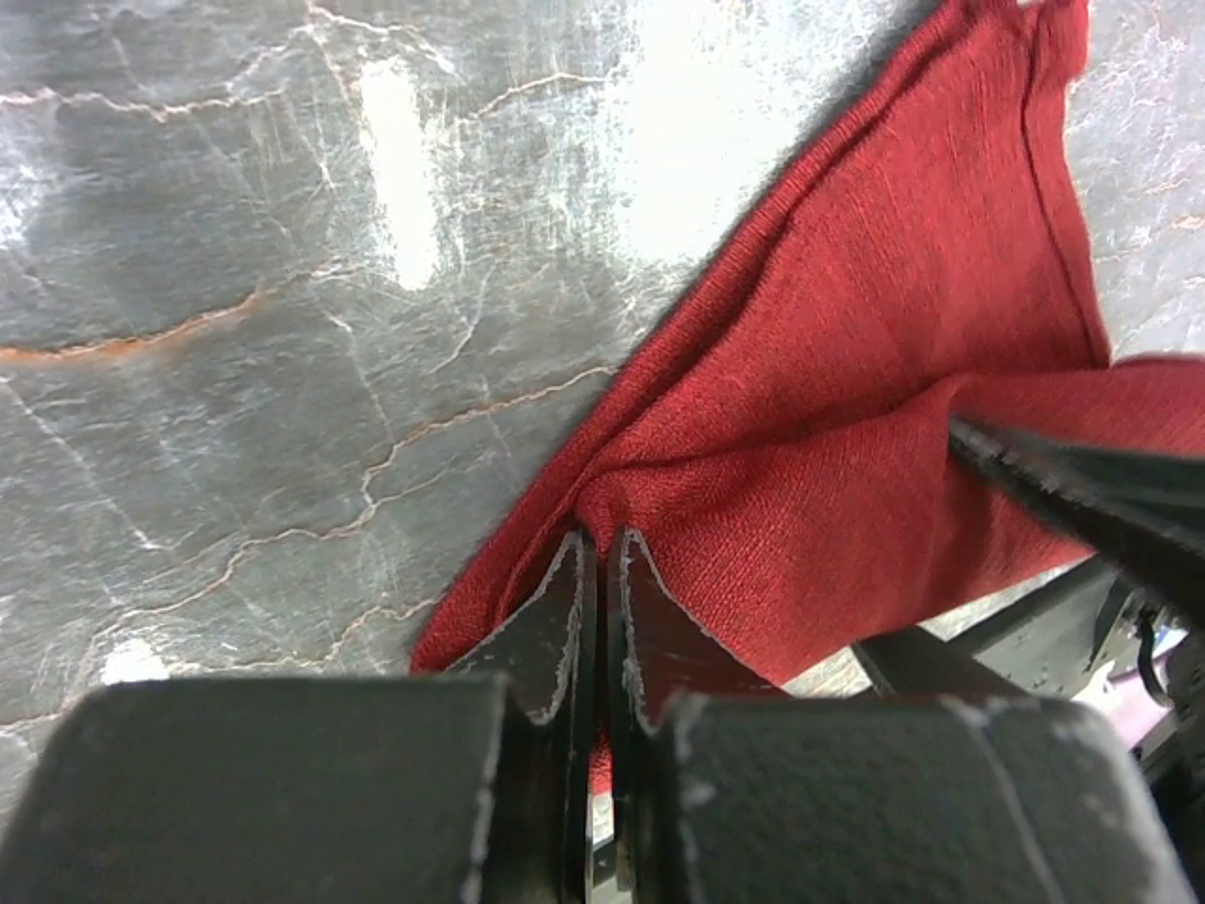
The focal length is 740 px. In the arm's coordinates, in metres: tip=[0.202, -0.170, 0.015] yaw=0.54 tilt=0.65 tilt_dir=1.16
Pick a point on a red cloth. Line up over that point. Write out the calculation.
Red cloth: at (900, 287)
Where the gripper would land: (580, 523)
Offset right in the picture ≈ 0.088 m
Offset up in the picture ≈ 0.037 m
Picture right, in the arm's axes = (cos(yaw), sin(yaw)) = (cos(0.54), sin(0.54)) = (0.858, 0.514)
Picture up, in the arm's axes = (-sin(yaw), cos(yaw)) = (-0.514, 0.858)
Move = offset right · picture right + offset up · picture up = 0.088 · (0.858, 0.514) + 0.037 · (-0.514, 0.858) = (0.056, 0.077) m
Target = tip + move = (0.202, -0.170) + (0.056, 0.077) = (0.258, -0.093) m
Length of the move = √(0.056² + 0.077²) = 0.095 m
Lined up before moving (within 0.02 m)? 0.095 ≥ 0.02, so no
